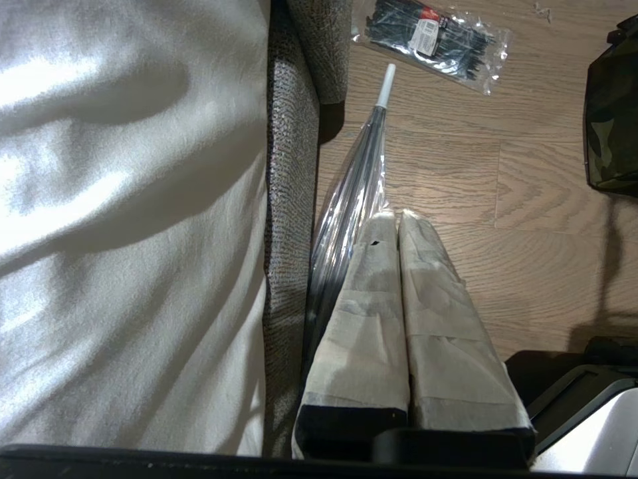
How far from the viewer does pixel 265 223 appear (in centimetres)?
29.7

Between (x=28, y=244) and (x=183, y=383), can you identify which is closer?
(x=28, y=244)

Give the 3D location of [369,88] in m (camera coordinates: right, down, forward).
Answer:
(0.077, -0.229, 0.651)

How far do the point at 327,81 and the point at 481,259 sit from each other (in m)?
0.354

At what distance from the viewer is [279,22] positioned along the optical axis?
319 mm

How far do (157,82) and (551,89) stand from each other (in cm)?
64.4

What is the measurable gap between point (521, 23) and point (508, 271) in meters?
0.378

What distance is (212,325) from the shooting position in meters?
0.213

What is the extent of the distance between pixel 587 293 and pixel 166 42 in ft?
2.153

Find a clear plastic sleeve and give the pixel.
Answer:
[348,199]

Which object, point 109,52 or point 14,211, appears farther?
point 109,52

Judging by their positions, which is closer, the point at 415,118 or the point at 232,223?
the point at 232,223

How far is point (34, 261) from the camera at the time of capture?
111 mm

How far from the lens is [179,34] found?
0.168 m

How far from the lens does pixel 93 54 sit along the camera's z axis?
0.399 ft

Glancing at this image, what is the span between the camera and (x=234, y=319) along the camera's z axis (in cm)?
24.7

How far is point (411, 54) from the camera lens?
0.643 meters

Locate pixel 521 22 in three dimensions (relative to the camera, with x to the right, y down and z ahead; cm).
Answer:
(30.8, -33.0, 62.7)
